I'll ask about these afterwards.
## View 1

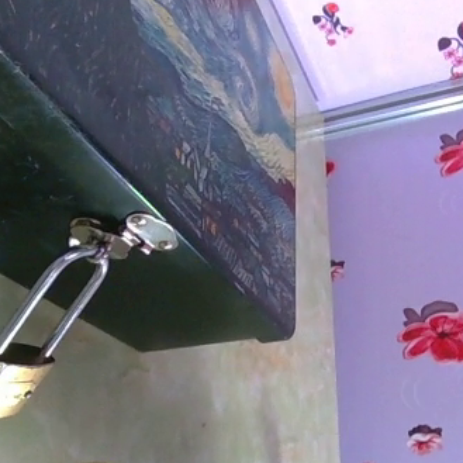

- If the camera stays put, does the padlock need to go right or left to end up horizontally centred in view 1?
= right
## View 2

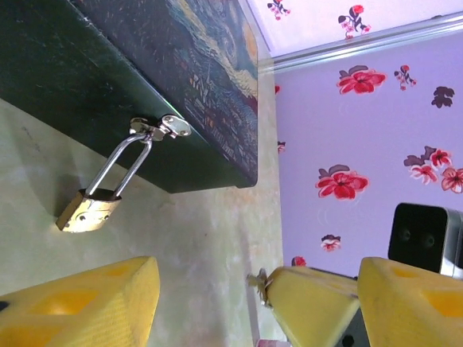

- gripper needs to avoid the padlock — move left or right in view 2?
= right
